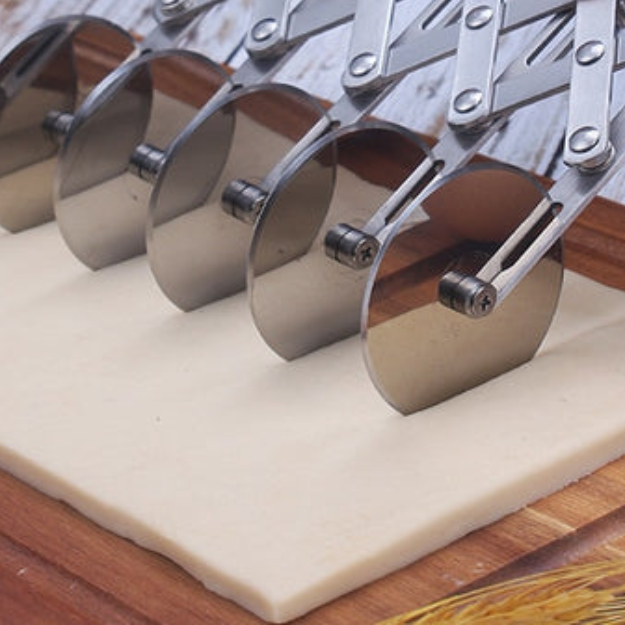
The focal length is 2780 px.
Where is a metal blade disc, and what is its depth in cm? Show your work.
Pixel: (413, 276)
Edge pixels: (402, 412), (506, 168)
Size in pixels = sqrt((506 - 402)^2 + (412 - 168)^2) = 265 px
True size: about 5.6 cm
Distance from the camera = focal length * true size / size in pixels = 2780 * 5.6 / 265 = 58.7 cm
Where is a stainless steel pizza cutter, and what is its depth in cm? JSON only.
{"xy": [66, 47], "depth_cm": 68.8}
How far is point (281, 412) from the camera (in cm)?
59.0
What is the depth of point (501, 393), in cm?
59.5
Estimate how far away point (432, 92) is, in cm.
81.8
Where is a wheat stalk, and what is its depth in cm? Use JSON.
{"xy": [566, 598], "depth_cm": 51.8}
